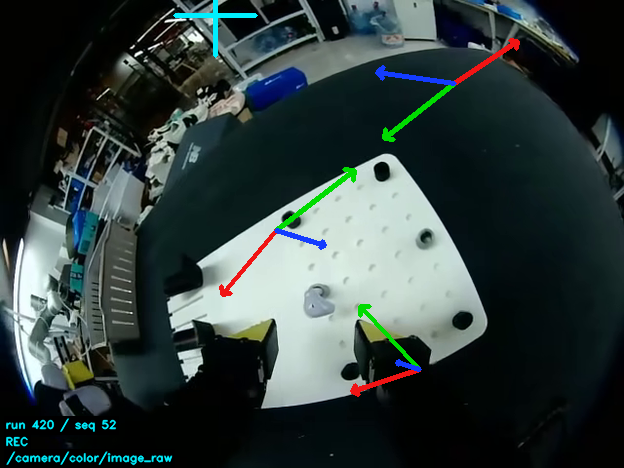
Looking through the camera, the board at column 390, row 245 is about 13.6 cm away.
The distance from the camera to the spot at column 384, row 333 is 8.8 cm.
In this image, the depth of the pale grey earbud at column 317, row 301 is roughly 11.2 cm.
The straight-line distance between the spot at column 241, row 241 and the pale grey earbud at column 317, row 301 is 10.5 cm.
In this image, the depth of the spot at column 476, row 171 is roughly 12.8 cm.
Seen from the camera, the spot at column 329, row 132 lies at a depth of 18.9 cm.
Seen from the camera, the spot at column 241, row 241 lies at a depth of 18.2 cm.
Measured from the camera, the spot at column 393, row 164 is 15.0 cm away.
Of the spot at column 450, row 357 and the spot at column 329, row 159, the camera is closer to the spot at column 450, row 357.
